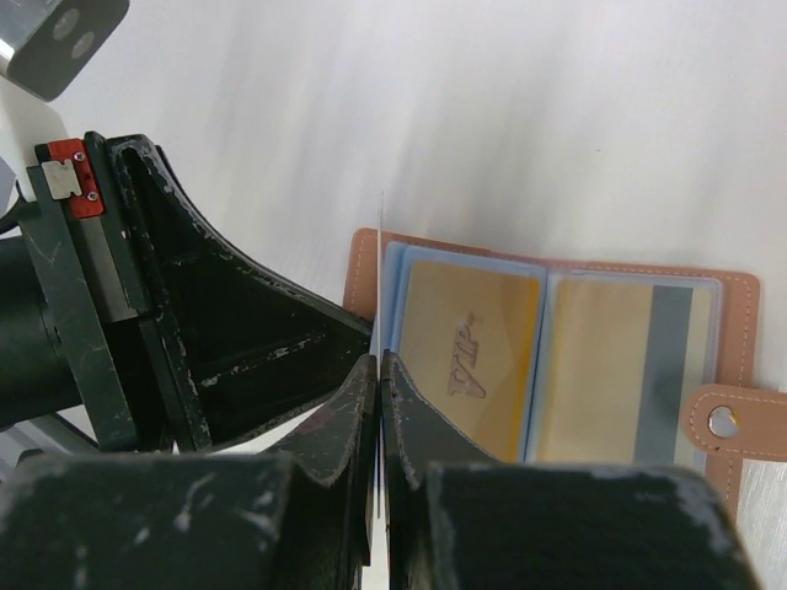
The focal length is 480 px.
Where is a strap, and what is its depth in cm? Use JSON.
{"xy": [739, 423], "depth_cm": 15.2}
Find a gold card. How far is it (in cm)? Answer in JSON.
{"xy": [471, 320], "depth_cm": 18.6}
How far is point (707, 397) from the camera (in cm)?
15.6
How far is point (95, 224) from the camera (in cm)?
12.7
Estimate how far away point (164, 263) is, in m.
0.142
